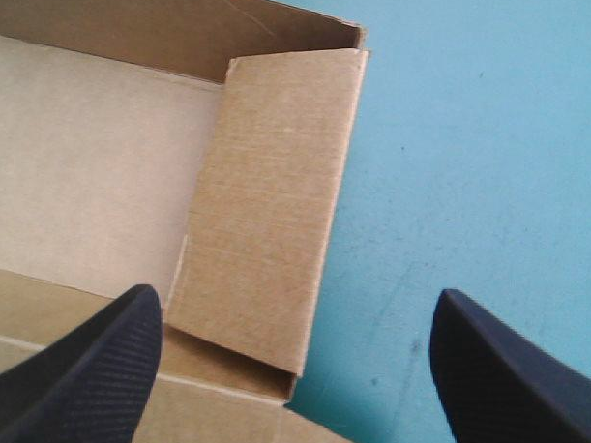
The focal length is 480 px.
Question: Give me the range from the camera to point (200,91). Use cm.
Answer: 37.3 cm

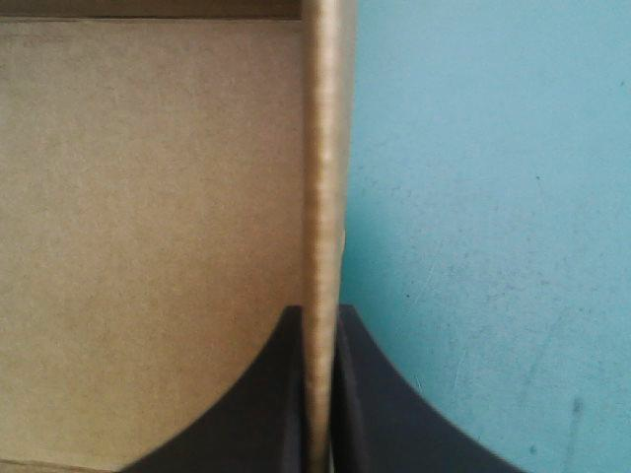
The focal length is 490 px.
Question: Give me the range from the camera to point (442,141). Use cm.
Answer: 34.8 cm

